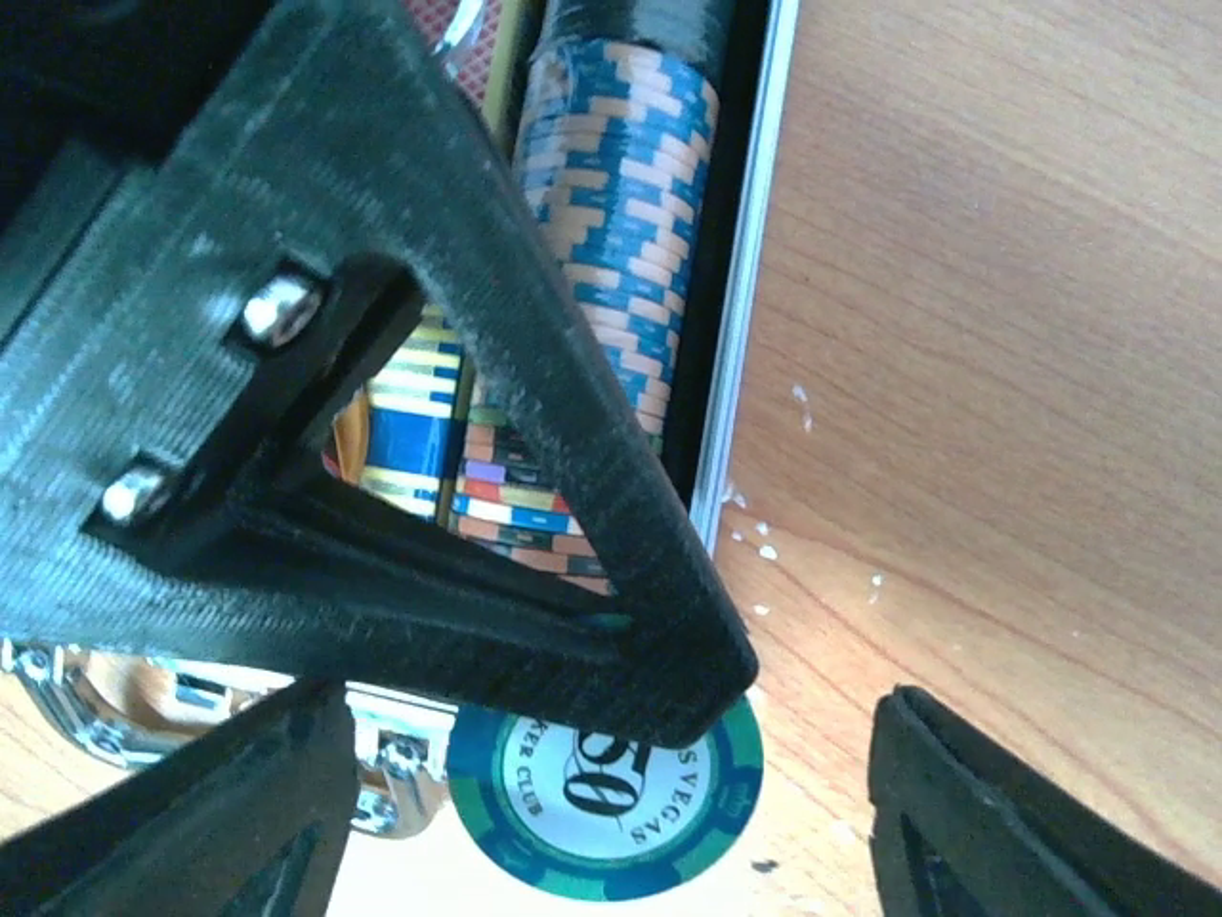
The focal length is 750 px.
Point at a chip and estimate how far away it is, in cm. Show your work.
Position in the image: (592, 816)
Endpoints: (456, 806), (757, 798)
Size in the image = √((757 − 456)² + (806 − 798)²) = 301 px
True size ≈ 3.8 cm
Distance = focal length × true size ÷ size in the image = 750 × 3.8 ÷ 301 = 9.5 cm
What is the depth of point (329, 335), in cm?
7.2
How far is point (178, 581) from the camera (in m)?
0.067
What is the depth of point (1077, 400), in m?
0.157
